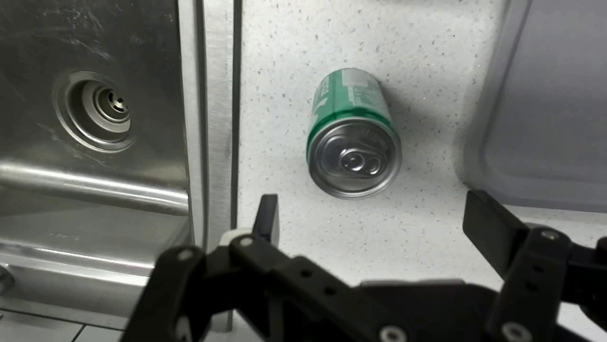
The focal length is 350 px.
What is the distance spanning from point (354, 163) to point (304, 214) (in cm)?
16.7

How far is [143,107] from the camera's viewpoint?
460 millimetres

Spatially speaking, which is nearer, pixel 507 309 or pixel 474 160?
pixel 507 309

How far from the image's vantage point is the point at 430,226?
0.35 metres

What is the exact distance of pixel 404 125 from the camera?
0.968 ft

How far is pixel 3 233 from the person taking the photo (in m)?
0.44

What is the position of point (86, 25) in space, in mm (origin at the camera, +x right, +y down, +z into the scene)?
(-259, -167, 408)

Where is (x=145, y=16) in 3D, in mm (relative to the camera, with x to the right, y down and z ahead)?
(-184, -172, 396)

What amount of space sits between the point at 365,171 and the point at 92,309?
1.535 ft

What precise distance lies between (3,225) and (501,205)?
571mm

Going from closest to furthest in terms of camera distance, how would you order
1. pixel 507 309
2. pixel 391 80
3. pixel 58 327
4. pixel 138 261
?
1. pixel 507 309
2. pixel 391 80
3. pixel 138 261
4. pixel 58 327

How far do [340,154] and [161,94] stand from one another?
0.33m

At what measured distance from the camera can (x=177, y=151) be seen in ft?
1.57

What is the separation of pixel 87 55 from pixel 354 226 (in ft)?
1.26

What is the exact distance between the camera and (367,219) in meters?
0.35

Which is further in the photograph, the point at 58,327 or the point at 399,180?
the point at 58,327

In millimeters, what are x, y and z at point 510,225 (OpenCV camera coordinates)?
(74, 21, 125)

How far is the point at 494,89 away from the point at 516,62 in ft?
0.09

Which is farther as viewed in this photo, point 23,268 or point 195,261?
point 23,268

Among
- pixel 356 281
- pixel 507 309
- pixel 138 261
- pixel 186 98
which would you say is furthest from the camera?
pixel 138 261

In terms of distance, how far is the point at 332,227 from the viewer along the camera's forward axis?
0.36 meters

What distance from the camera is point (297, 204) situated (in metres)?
0.35

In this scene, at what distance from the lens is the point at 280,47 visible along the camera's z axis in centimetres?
27.3
